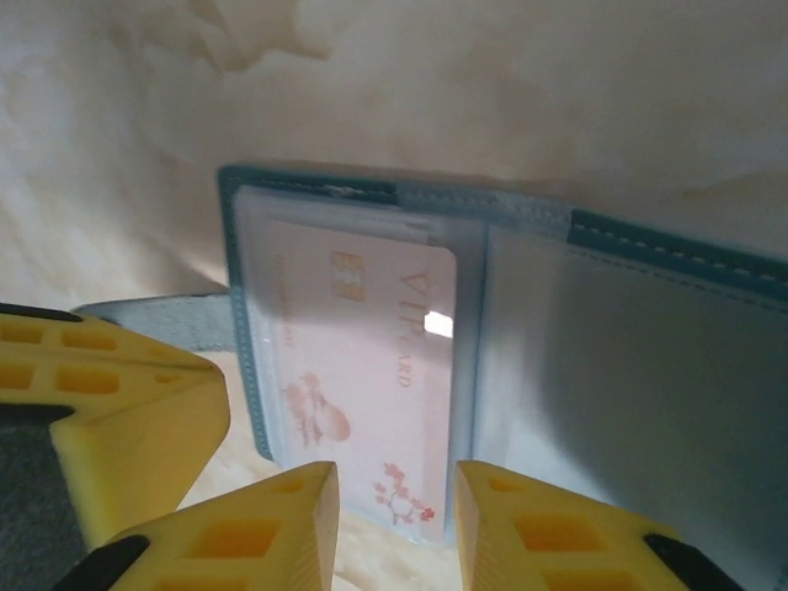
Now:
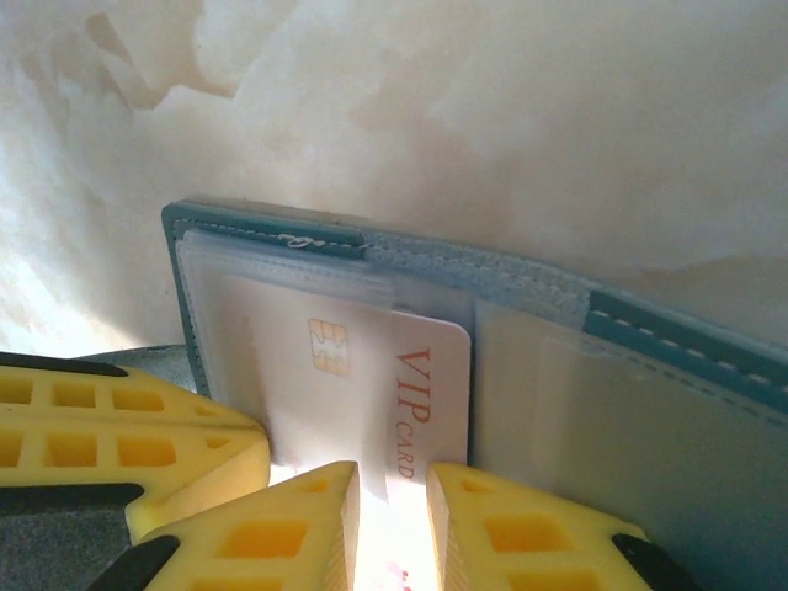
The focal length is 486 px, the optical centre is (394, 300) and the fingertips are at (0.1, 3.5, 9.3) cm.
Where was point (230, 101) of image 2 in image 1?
[324, 63]
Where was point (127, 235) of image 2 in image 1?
[199, 191]
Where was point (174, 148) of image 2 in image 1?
[260, 107]
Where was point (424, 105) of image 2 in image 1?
[506, 61]
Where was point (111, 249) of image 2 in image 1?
[178, 205]
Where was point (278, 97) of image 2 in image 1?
[372, 59]
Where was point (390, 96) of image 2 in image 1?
[477, 54]
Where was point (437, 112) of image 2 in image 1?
[516, 67]
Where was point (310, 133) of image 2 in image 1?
[399, 90]
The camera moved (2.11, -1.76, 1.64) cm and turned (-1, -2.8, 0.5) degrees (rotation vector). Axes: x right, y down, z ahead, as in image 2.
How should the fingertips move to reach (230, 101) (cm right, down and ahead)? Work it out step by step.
Same point in image 1: (324, 63)
Lens distortion: small
With the camera's turn undone = (324, 63) rotated by (1, 2.8, -0.5) degrees = (345, 54)
Disparity in x = 345 - 230 = 115 px
Pixels from centre = 345 - 394 = -49 px
Depth = (focal length * move right - pixels from centre * move ahead) / disparity = (486 * 2.11 - (-49) * 1.64) / 115 = (1025.46 - (-80.36)) / 115 = 1105.82 / 115 = 9.6 cm
Right of the camera = (x - centre x) * depth / focal length = (230 - 394) * 9.6 / 486 = -3.2 cm
Down from the camera = (y - centre y) * depth / focal length = (101 - 300) * 9.6 / 486 = -3.9 cm
From the fingertips = (right, down, depth) - fingertips = (-3.2, -3.9, 9.6) - (0.1, 3.5, 9.3) = (-3.3, -7.4, 0.3) cm
Between the fingers? no
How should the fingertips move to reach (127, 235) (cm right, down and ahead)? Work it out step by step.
Same point in image 1: (199, 191)
Lens distortion: small
With the camera's turn undone = (199, 191) rotated by (1, 2.8, -0.5) degrees = (224, 186)
Disparity in x = 224 - 127 = 97 px
Pixels from centre = 224 - 394 = -170 px
Depth = (focal length * move right - pixels from centre * move ahead) / disparity = (486 * 2.11 - (-170) * 1.64) / 97 = (1025.46 - (-278.8)) / 97 = 1304.26 / 97 = 13.4 cm
Right of the camera = (x - centre x) * depth / focal length = (127 - 394) * 13.4 / 486 = -7.4 cm
Down from the camera = (y - centre y) * depth / focal length = (235 - 300) * 13.4 / 486 = -1.8 cm
From the fingertips = (right, down, depth) - fingertips = (-7.4, -1.8, 13.4) - (0.1, 3.5, 9.3) = (-7.5, -5.3, 4.1) cm
Between the fingers? no
